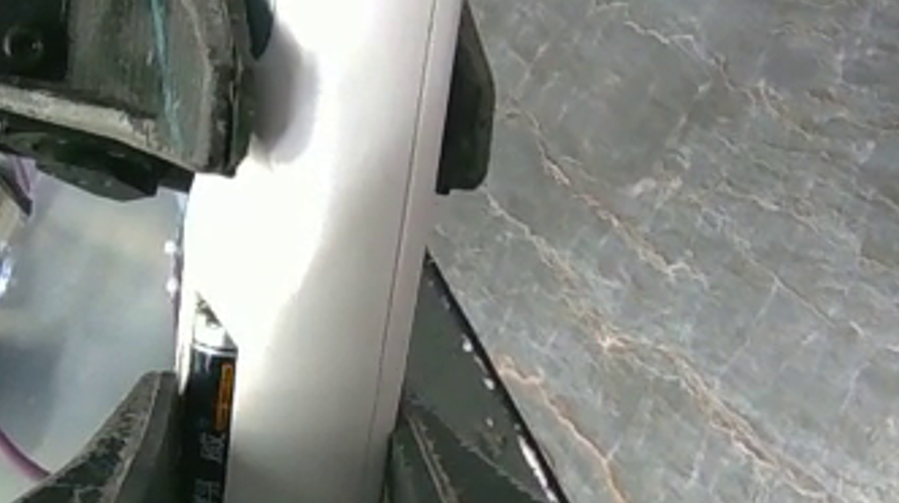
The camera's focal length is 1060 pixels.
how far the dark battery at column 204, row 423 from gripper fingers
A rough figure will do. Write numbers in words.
two centimetres
